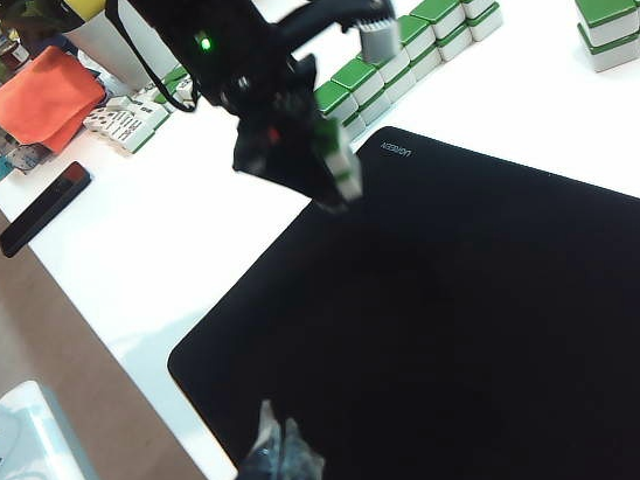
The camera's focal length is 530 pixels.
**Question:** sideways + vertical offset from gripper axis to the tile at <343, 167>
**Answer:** The gripper should go 0.013m right and 0.071m down.

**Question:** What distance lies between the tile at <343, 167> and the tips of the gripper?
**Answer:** That's about 0.266m.

